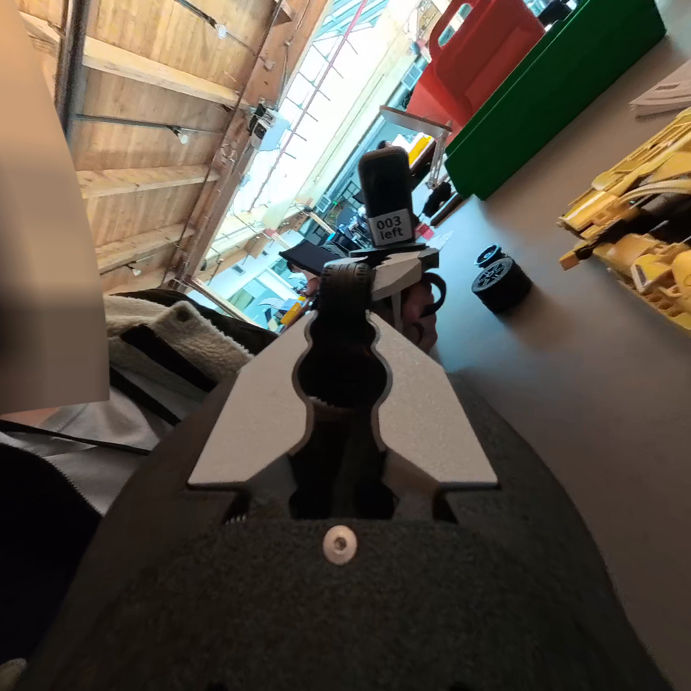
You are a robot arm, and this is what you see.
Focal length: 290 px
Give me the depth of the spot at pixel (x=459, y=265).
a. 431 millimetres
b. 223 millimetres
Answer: a
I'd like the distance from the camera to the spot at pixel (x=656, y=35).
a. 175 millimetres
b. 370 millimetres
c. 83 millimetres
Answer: b
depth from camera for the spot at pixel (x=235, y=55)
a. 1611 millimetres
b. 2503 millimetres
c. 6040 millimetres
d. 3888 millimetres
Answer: d
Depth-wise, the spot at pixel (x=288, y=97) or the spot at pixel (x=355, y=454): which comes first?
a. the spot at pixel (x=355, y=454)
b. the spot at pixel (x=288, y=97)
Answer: a
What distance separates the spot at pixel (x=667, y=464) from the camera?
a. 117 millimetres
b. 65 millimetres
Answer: a
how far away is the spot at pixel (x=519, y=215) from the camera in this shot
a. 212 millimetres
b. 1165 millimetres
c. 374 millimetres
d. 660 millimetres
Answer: c
